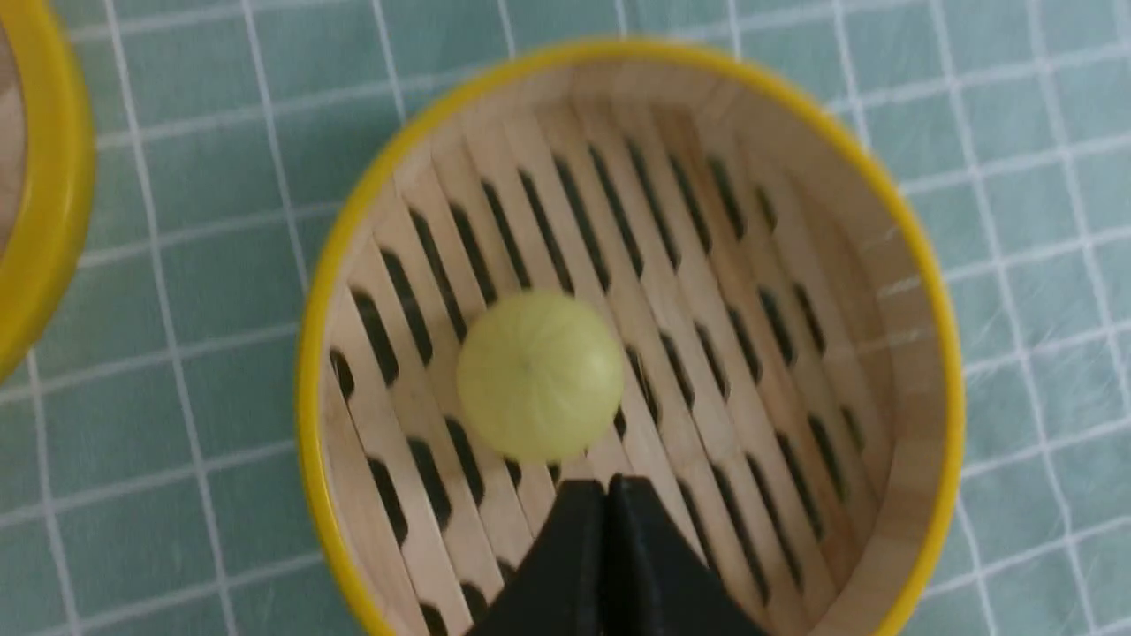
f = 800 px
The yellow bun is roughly 6 cm across.
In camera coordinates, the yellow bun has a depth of 25 cm.
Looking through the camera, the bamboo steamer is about 29 cm away.
